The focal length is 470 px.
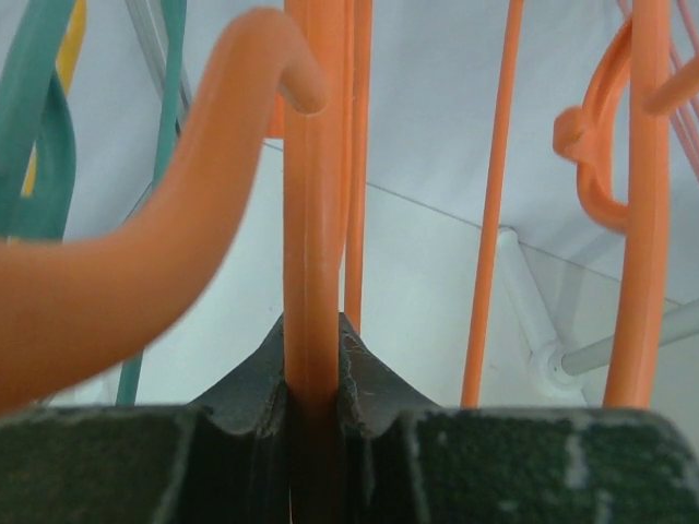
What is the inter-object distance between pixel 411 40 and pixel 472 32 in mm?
56

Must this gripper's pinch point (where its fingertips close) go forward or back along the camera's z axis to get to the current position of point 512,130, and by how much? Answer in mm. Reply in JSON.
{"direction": "forward", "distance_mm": 330}

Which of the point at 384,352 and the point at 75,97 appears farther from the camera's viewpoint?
the point at 384,352

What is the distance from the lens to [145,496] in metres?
0.030

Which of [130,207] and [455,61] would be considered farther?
[130,207]

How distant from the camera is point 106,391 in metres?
0.498

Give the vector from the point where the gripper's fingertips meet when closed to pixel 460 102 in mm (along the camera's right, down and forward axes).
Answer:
(120, -177, 324)

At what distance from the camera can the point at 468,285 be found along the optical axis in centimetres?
60.5

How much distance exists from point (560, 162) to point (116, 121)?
497 millimetres

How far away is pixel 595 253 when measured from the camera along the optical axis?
23.62 inches

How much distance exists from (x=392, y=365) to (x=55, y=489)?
0.538 meters

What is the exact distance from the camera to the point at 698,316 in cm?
35.6

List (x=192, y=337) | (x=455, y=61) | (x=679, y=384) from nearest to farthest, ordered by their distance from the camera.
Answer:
1. (x=455, y=61)
2. (x=192, y=337)
3. (x=679, y=384)

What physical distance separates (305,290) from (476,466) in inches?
2.18

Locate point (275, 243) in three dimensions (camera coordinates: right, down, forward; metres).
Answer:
(-0.095, -0.023, 0.598)

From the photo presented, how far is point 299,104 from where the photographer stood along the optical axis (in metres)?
0.076

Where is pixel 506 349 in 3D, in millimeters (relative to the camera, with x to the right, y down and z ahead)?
(188, 106, 577)

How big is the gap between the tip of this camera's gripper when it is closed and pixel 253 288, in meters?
0.437

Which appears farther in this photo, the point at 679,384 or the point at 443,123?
the point at 679,384

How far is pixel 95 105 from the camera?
0.492m

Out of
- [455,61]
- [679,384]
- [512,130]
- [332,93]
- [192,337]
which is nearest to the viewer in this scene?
[332,93]

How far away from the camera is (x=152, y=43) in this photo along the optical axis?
52.5 centimetres

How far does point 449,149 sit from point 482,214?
11.9cm

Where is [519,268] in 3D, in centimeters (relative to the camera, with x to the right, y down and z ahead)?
(21.1, 0.8, 60.1)

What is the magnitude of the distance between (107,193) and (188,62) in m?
0.192

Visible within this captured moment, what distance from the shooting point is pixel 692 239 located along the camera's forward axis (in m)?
0.522

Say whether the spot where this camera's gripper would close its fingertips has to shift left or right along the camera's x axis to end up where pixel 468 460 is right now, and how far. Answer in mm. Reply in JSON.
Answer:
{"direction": "right", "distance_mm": 19}
